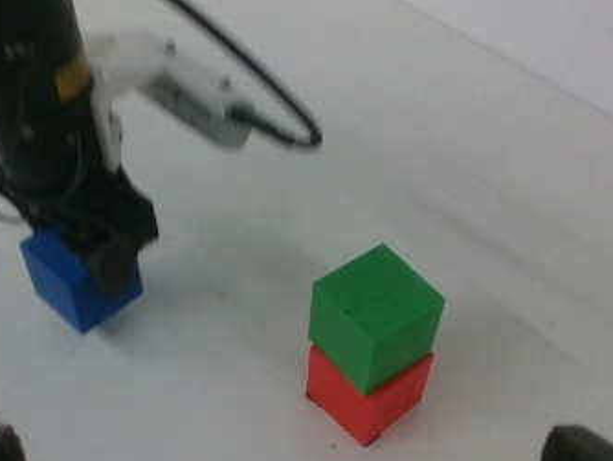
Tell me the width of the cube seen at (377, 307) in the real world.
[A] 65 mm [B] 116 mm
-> A
